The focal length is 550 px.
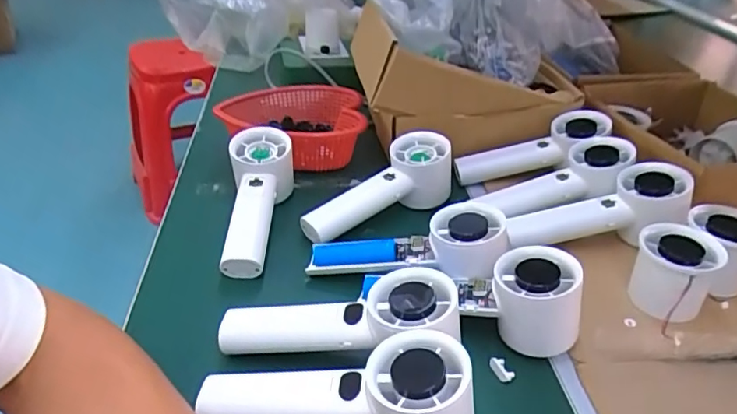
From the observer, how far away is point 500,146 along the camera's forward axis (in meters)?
0.57

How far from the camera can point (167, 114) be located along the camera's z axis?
1492 mm

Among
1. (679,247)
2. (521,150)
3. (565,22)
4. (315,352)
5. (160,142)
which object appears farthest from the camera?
(160,142)

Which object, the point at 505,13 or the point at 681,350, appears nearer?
the point at 681,350

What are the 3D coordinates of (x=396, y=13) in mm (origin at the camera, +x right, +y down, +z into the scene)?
(28, -196, 559)

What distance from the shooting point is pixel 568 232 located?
47.8 cm

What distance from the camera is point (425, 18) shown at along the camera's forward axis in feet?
1.68

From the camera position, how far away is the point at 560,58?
0.73 m

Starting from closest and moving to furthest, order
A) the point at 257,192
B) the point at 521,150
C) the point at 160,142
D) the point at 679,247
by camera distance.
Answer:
1. the point at 679,247
2. the point at 257,192
3. the point at 521,150
4. the point at 160,142

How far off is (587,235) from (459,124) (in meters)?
0.17

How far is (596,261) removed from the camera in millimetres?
479

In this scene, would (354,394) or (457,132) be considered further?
(457,132)

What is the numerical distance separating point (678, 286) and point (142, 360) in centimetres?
35.1

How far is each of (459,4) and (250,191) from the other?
0.29 m

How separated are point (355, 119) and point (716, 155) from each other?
0.37 meters

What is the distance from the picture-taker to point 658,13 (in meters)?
1.29

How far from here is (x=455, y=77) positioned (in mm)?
513

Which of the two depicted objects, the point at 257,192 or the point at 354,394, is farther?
the point at 257,192

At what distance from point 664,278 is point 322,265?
9.91 inches

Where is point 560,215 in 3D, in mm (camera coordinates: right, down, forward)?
(166, 7, 479)

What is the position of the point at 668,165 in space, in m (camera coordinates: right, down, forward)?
(0.254, -0.035, 0.468)

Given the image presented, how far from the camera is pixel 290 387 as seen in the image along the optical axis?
32.6cm

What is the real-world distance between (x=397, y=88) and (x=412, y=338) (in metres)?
0.28
